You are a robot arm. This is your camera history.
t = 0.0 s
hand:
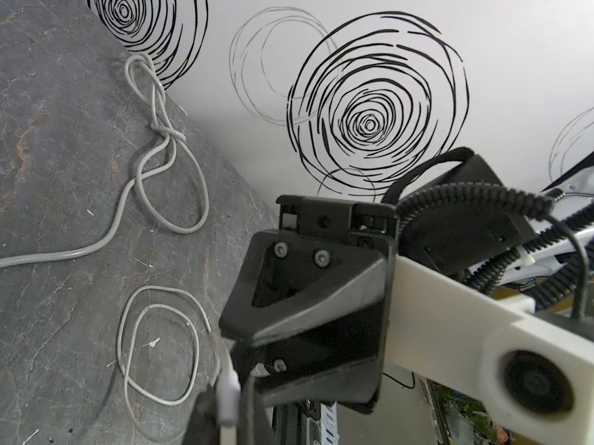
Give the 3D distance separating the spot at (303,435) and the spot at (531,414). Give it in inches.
15.3

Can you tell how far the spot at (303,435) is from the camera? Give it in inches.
18.6

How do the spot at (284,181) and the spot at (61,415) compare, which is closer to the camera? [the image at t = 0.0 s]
spot at (61,415)

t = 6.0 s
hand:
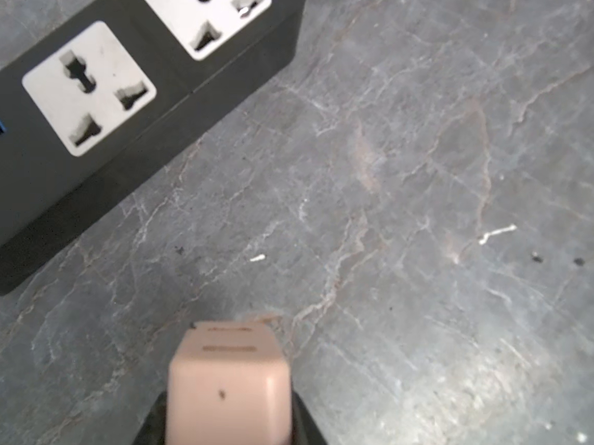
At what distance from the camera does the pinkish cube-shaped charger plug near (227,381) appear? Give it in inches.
2.8

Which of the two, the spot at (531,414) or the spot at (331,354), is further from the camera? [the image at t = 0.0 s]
spot at (331,354)

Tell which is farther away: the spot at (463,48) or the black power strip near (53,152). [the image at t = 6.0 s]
spot at (463,48)

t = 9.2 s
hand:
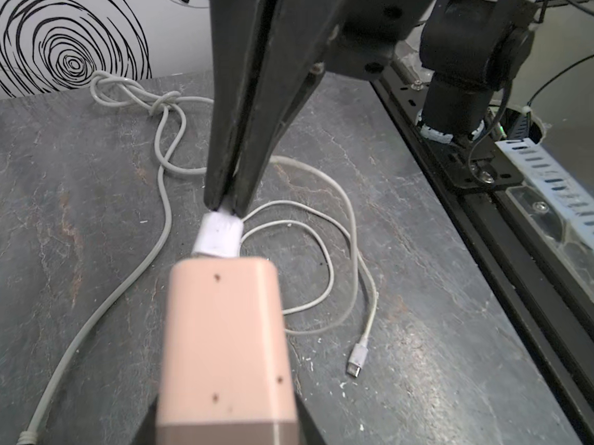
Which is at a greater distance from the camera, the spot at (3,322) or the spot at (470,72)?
spot at (470,72)

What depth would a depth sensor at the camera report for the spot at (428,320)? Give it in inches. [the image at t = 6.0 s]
5.6

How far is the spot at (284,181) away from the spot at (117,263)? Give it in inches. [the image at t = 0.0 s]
18.2

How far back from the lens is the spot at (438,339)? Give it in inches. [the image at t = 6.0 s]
5.6

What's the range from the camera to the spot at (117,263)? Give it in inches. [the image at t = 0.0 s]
13.8

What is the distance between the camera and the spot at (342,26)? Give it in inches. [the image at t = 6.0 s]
6.1

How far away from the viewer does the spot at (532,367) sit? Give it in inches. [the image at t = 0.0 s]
5.7

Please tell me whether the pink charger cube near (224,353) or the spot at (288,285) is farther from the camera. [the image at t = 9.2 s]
spot at (288,285)

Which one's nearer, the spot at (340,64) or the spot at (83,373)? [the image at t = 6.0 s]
spot at (83,373)

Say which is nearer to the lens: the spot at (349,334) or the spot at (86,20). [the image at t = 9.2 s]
spot at (349,334)

